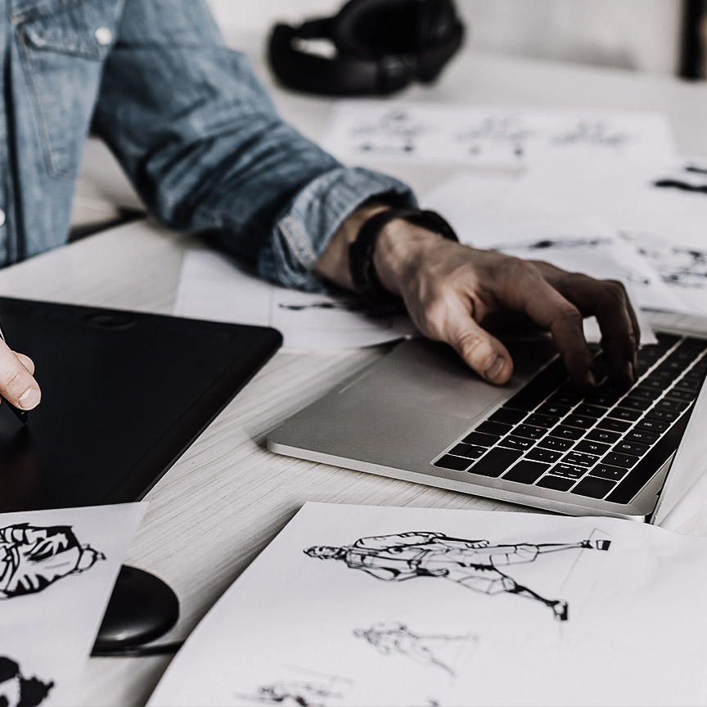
**Question:** I need to know: is the computer mouse nearer the camera than the laptop keyboard is?
**Answer:** yes

**Question:** distance the spot at x=311, y=350 and the graphics tablet seen at x=17, y=463
**Answer:** 22.5 centimeters

**Question:** Which is the more faraway one, the spot at x=44, y=524 or the spot at x=311, y=350?
**Answer:** the spot at x=311, y=350

**Question:** Please give distance of the computer mouse seen at x=136, y=611 from the laptop keyboard seen at x=589, y=426.
**Answer:** 27.4 centimeters

**Question:** what is distance of the spot at x=530, y=406 to the camera
**Answer:** 81.0 centimeters

